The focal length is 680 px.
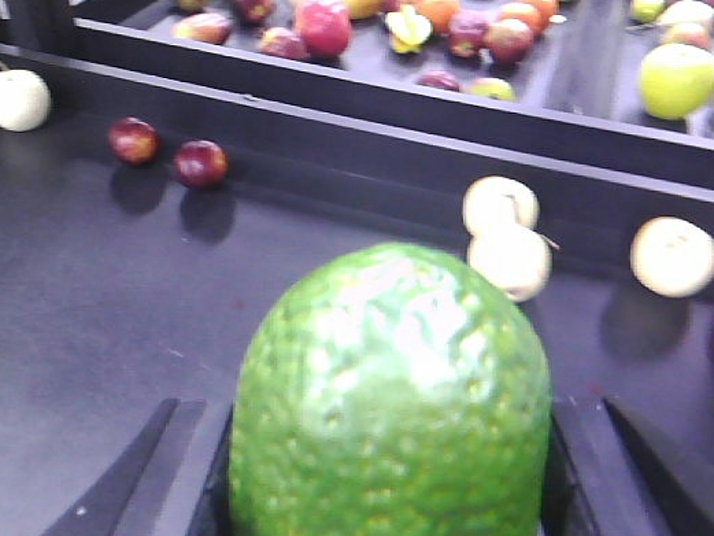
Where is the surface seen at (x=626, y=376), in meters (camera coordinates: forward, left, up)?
(0.652, -0.263, -0.106)

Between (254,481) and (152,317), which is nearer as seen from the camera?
(254,481)

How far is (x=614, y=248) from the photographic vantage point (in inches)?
31.60

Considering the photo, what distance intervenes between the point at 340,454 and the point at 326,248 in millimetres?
696

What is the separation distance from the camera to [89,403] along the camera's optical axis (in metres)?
0.62

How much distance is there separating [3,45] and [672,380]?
0.99 meters

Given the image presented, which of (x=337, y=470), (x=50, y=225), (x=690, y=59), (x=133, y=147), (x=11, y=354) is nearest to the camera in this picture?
(x=337, y=470)

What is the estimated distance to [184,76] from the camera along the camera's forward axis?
1048mm

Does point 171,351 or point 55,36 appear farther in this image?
point 55,36

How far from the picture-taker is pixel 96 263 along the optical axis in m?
0.76

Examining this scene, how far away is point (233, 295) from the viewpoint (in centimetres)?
73.1

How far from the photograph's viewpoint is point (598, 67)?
1074 mm

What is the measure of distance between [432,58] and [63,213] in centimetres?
66.3

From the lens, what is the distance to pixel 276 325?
0.12 metres

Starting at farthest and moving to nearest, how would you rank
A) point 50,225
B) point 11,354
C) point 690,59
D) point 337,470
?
point 690,59
point 50,225
point 11,354
point 337,470

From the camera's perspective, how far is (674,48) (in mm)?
1002

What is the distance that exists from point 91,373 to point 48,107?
1.605 feet

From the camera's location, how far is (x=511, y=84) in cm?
111.6

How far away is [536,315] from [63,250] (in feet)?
1.73

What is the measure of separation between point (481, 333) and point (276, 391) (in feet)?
0.11

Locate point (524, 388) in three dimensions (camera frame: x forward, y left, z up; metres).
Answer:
(0.108, -0.027, -0.020)

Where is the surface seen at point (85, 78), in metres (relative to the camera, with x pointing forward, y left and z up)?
(0.973, 0.378, 0.265)

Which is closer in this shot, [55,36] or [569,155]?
[569,155]
